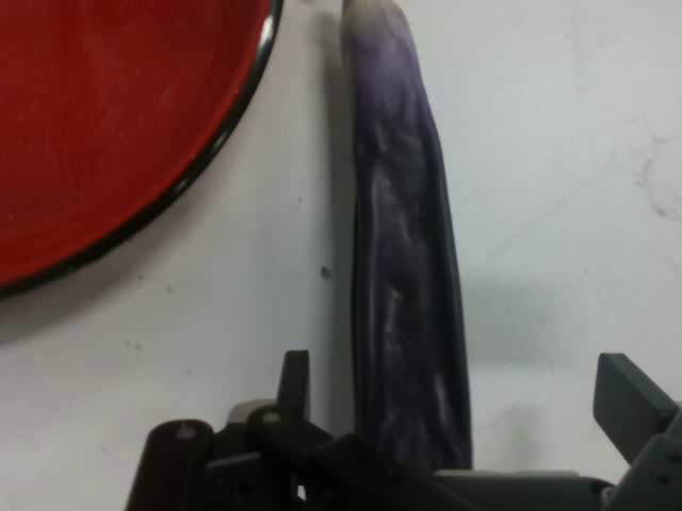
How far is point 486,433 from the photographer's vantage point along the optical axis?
0.228 metres

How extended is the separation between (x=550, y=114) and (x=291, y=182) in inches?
3.96

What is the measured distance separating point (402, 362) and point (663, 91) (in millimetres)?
147

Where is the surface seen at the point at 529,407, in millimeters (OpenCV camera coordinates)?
(66, 54, 229)

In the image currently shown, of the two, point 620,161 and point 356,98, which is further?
point 620,161

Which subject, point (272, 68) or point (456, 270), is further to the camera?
point (272, 68)

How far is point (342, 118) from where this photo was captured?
0.243 m

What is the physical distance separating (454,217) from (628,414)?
0.104 meters

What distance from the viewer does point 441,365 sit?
19.9 cm

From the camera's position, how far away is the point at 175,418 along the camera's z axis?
0.227 metres

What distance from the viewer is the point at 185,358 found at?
0.230 meters

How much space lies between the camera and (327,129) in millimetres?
242

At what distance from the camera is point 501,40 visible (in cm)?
24.8

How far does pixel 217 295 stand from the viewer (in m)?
0.233

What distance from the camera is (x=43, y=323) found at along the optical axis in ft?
0.760

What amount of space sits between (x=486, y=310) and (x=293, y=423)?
12.4cm

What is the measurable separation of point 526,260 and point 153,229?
13.7cm

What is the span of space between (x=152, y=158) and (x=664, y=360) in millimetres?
195

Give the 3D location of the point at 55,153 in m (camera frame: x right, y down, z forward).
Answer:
(-0.103, -0.036, 0.234)

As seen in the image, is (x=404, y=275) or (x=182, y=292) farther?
(x=182, y=292)

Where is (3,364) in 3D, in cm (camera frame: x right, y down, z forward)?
(-11.9, 3.9, 23.0)
